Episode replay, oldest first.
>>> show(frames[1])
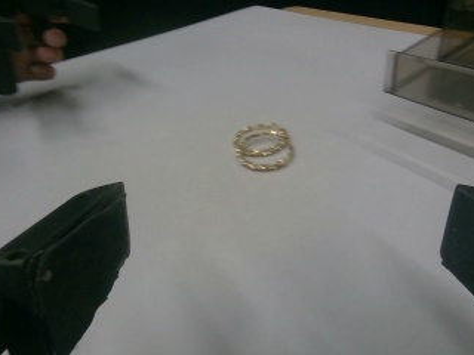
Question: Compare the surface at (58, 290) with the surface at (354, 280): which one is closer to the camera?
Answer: the surface at (58, 290)

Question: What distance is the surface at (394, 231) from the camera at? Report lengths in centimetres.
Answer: approx. 17.0 centimeters

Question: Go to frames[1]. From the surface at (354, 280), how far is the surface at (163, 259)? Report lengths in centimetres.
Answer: approx. 10.1 centimeters

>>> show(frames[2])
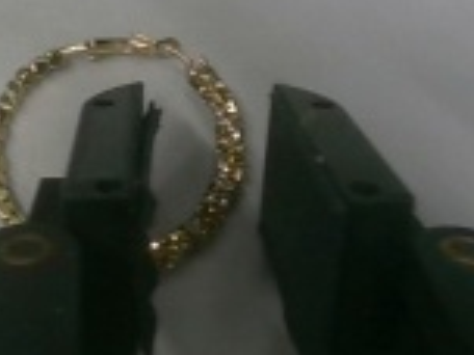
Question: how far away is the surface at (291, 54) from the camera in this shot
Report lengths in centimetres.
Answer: approx. 12.4 centimeters

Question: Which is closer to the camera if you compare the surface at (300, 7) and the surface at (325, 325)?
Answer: the surface at (325, 325)

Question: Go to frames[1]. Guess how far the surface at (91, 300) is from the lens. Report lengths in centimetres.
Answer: approx. 7.3 centimeters

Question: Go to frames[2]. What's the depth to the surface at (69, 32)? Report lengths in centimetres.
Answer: approx. 12.2 centimeters

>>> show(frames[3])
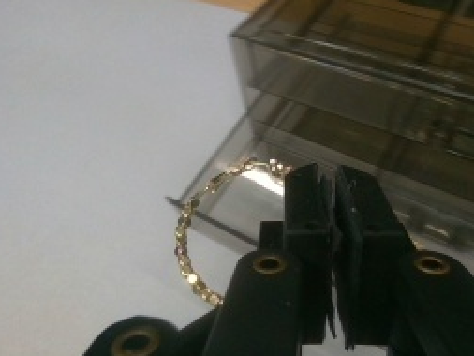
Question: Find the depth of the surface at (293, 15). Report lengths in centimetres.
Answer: approx. 21.6 centimeters

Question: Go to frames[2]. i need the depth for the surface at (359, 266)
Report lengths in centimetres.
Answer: approx. 7.4 centimeters

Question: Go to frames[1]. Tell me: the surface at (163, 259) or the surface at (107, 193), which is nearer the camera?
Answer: the surface at (107, 193)

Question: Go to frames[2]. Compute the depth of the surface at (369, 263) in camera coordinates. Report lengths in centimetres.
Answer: approx. 7.4 centimeters

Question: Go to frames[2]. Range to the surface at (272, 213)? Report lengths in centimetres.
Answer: approx. 10.4 centimeters

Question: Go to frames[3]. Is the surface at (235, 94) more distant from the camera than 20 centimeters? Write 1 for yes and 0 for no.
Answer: 1

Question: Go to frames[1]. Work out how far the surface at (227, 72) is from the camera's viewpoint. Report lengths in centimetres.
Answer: approx. 37.9 centimeters

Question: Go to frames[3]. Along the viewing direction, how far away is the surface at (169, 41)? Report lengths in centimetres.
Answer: approx. 38.2 centimeters

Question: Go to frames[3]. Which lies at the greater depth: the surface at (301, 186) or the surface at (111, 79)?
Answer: the surface at (111, 79)

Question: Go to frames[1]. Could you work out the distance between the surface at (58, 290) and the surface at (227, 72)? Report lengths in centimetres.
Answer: approx. 35.0 centimeters

